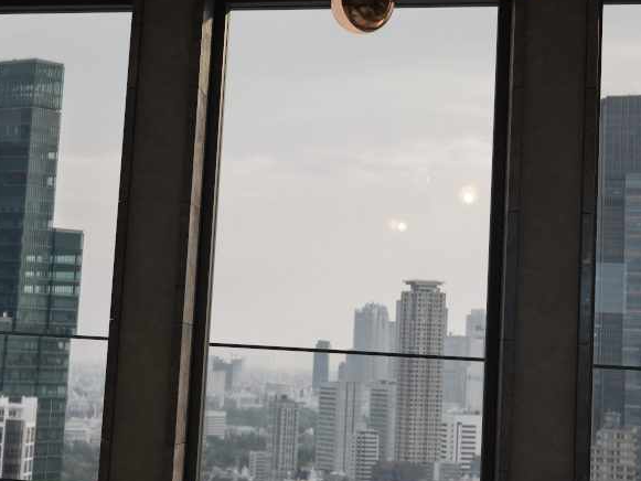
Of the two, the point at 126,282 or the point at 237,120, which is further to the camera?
the point at 237,120

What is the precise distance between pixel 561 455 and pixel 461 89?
1.87 meters

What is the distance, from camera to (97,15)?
5.38 metres

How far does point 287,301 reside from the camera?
198 inches

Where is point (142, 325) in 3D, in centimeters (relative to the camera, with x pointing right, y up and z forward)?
(-89, -43, 482)

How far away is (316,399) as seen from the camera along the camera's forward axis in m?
4.94

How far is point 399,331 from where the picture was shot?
495 cm

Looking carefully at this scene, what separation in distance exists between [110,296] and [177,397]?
76 cm

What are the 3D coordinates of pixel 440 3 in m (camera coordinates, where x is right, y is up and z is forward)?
(0.61, 1.22, 5.18)

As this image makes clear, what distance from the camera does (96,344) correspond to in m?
5.10

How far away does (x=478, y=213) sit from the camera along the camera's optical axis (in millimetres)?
4999

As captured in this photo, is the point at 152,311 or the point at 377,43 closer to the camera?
the point at 152,311

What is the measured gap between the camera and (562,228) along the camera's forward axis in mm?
4680

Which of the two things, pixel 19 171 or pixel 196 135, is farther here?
pixel 19 171

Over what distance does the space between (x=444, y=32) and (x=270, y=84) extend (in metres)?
0.93

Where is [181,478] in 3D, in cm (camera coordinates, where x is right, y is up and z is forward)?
(-70, -120, 483)

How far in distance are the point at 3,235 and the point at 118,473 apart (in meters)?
1.50

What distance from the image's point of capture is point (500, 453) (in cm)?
453

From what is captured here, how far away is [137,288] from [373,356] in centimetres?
124

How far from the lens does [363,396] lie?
492 cm

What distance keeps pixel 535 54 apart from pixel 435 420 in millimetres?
1834
